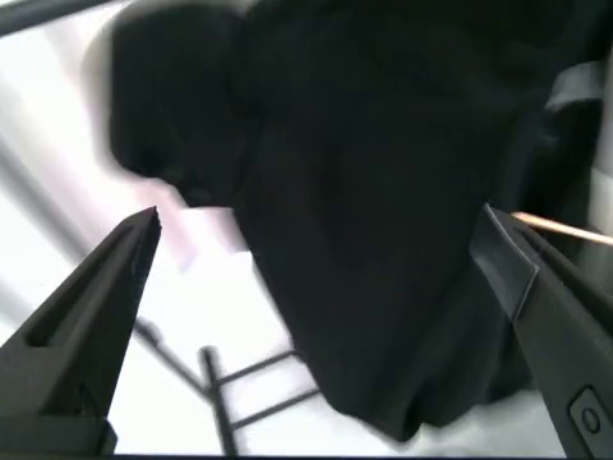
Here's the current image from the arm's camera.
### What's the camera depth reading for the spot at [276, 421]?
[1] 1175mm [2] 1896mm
1

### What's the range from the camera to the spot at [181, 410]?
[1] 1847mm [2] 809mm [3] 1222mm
3

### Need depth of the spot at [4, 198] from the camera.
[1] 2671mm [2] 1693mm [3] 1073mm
3

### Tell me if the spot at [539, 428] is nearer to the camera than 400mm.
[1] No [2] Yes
1

